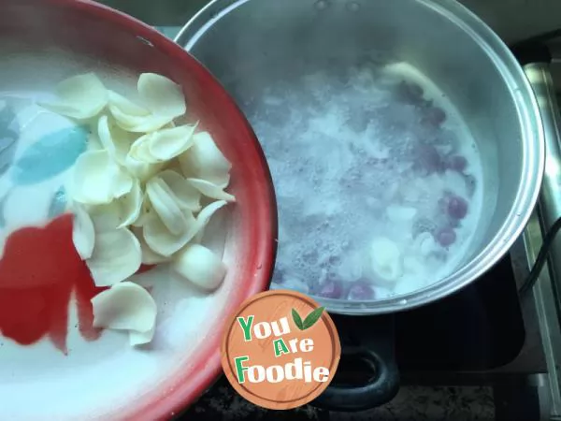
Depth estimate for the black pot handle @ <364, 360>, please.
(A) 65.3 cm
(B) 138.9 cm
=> (A)
